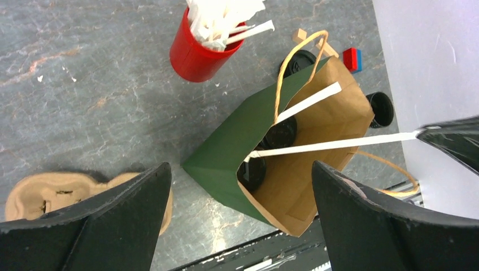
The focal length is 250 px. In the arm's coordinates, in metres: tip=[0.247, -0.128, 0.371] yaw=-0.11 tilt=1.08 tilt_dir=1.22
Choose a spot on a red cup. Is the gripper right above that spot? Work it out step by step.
Red cup: at (196, 62)
Going straight down, the gripper lands at: (165, 171)
Error right in the picture: about 0.033 m
Error up in the picture: about 0.188 m
Picture right, in the arm's axes = (cos(yaw), sin(yaw)) = (cos(-0.11), sin(-0.11)) = (0.994, -0.110)
Picture up, in the arm's axes = (-sin(yaw), cos(yaw)) = (0.110, 0.994)
Move = error right * picture right + error up * picture up = 0.033 * (0.994, -0.110) + 0.188 * (0.110, 0.994) = (0.053, 0.183) m
Goal = tip + move = (0.247, -0.128) + (0.053, 0.183) = (0.300, 0.055) m
Length of the move = sqrt(0.053^2 + 0.183^2) = 0.191 m
Lined up (within 0.02 m)? 0.191 >= 0.02, so no
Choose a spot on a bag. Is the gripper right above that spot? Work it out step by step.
Bag: at (335, 118)
Going straight down, the gripper lands at: (165, 171)
Error right in the picture: about 0.244 m
Error up in the picture: about 0.084 m
Picture right, in the arm's axes = (cos(yaw), sin(yaw)) = (cos(-0.11), sin(-0.11)) = (0.994, -0.110)
Picture up, in the arm's axes = (-sin(yaw), cos(yaw)) = (0.110, 0.994)
Move = error right * picture right + error up * picture up = 0.244 * (0.994, -0.110) + 0.084 * (0.110, 0.994) = (0.252, 0.057) m
Goal = tip + move = (0.247, -0.128) + (0.252, 0.057) = (0.499, -0.071) m
Length of the move = sqrt(0.252^2 + 0.057^2) = 0.258 m
Lined up (within 0.02 m)? 0.258 >= 0.02, so no
